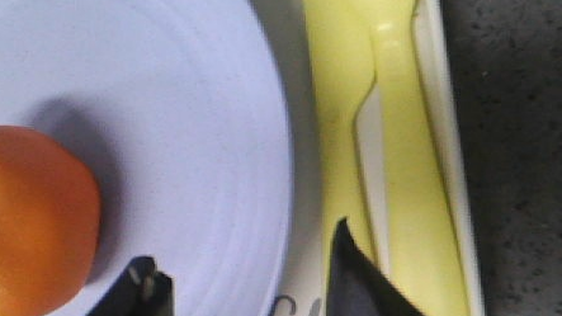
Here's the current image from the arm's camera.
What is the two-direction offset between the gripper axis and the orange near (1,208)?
Go 78 mm left and 24 mm down.
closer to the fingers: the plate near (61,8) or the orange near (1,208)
The closer one is the orange.
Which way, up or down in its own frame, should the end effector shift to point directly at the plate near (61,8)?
Shift up.
